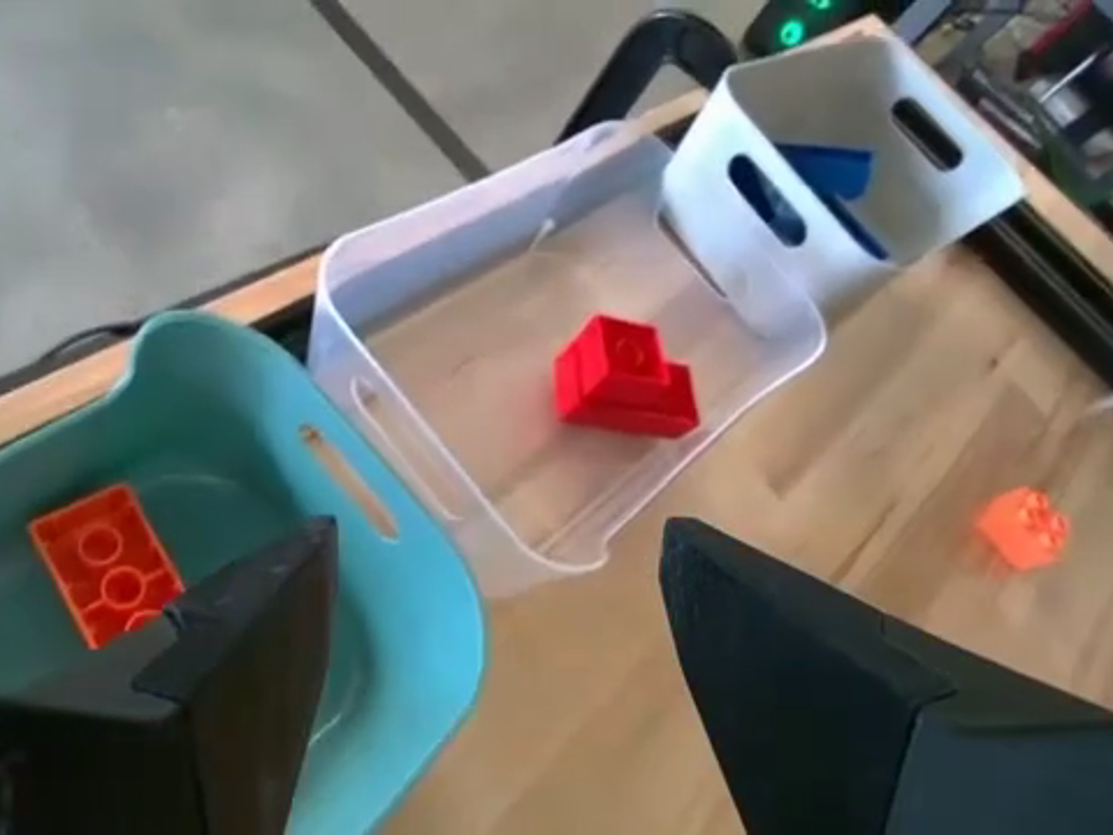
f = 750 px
(1) Horizontally speaking, is the blue block at pixel (x=828, y=172) between the red block at pixel (x=629, y=379) and the left edge of the image?
Solution: No.
(2) In image coordinates where x increases rightward, what sign, positive or negative, does the horizontal displacement from the blue block at pixel (x=828, y=172) to the red block at pixel (x=629, y=379) have?
Solution: Negative.
(3) If you spun the picture half a turn, which of the blue block at pixel (x=828, y=172) or the red block at pixel (x=629, y=379) would sit lower in the frame?
Solution: The blue block.
